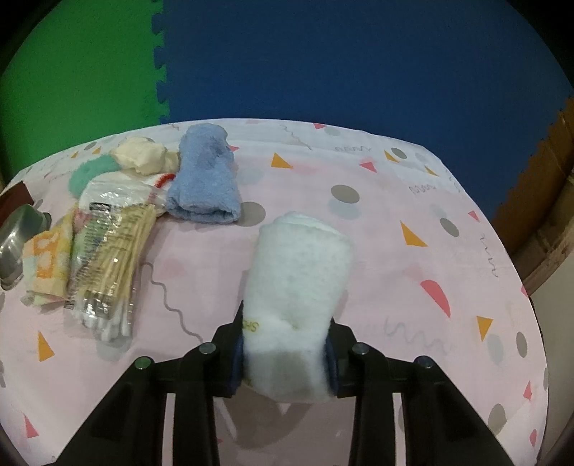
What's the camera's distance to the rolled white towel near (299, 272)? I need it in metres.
about 0.090m

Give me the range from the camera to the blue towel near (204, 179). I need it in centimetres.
about 15.8cm

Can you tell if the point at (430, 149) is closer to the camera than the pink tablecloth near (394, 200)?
no

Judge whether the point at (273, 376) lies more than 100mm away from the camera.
no

